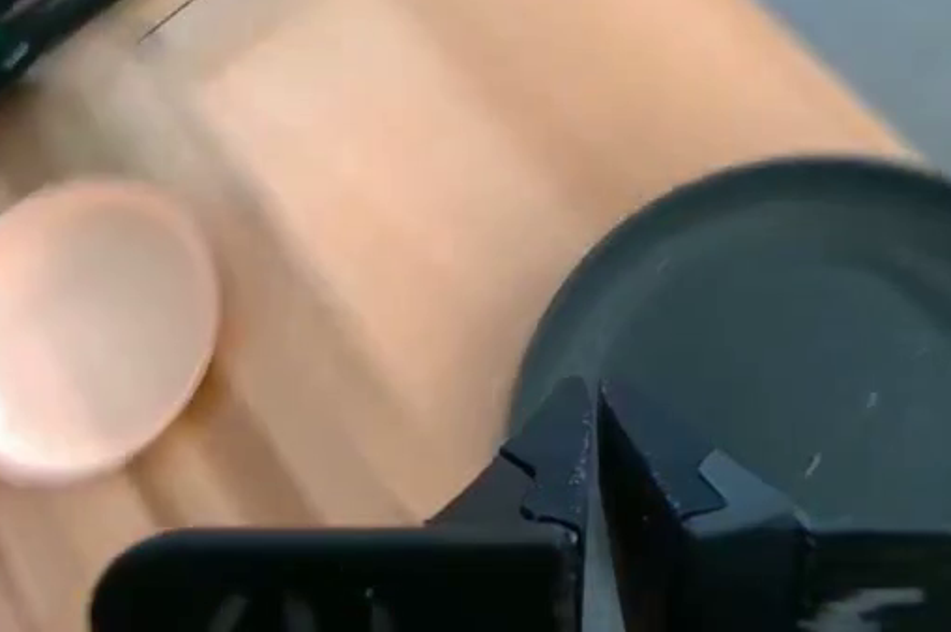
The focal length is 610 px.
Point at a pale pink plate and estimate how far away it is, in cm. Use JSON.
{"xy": [79, 305], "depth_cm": 39.5}
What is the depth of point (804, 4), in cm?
114.9
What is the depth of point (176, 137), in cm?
41.0
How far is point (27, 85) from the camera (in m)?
0.428
